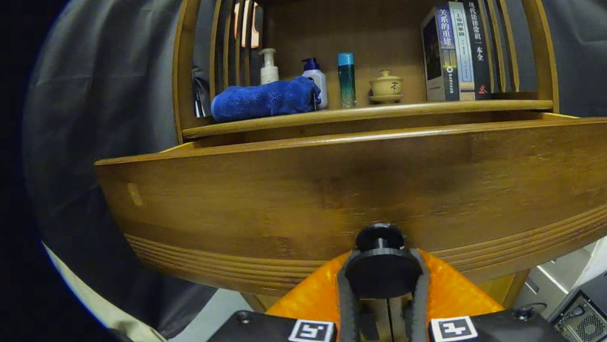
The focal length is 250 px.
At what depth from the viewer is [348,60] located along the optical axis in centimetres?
51.4

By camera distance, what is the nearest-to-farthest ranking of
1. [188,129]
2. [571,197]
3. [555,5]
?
1. [571,197]
2. [188,129]
3. [555,5]

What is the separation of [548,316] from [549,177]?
0.53 m

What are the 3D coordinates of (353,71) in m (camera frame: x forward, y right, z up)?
(0.530, 0.102, 0.263)

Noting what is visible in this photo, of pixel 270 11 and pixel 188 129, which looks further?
pixel 270 11

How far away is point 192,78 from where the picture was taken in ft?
1.17

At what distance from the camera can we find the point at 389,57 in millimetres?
558

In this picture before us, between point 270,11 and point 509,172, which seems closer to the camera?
point 509,172

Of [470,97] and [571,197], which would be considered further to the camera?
[470,97]

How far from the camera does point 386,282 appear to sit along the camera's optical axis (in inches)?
4.23

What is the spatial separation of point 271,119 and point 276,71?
33.4cm

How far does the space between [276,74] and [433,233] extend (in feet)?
1.83

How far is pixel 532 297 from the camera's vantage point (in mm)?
337

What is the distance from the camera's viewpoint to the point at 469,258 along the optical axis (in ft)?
0.45

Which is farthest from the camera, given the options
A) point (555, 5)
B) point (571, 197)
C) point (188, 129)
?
point (555, 5)

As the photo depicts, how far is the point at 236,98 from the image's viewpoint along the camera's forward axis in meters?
0.38

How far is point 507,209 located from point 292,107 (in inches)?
12.99

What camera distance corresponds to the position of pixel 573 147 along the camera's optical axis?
9.3 cm

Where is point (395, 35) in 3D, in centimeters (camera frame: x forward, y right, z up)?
(53.5, 21.2, 40.6)

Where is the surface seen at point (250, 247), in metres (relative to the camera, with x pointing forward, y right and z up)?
(0.170, -0.041, -0.061)

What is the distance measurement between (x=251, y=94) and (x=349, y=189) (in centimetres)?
29.7

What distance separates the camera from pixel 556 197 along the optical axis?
0.11 m

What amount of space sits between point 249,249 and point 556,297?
58.8cm
